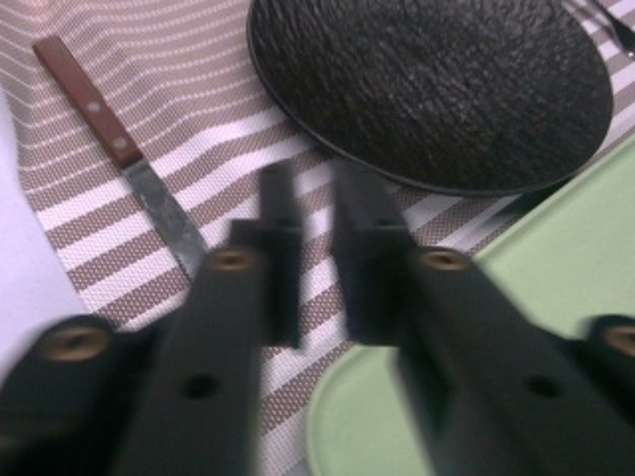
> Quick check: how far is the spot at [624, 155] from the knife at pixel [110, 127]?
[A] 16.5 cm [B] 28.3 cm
[B]
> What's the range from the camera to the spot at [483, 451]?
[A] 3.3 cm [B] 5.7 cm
[B]
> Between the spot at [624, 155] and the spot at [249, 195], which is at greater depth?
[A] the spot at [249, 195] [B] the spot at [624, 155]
[B]
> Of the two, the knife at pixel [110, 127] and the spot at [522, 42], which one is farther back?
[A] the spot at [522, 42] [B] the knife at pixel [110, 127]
[A]
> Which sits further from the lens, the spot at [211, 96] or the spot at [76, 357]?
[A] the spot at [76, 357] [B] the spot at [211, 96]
[B]
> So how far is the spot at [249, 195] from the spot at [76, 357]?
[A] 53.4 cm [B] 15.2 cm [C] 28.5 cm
[B]
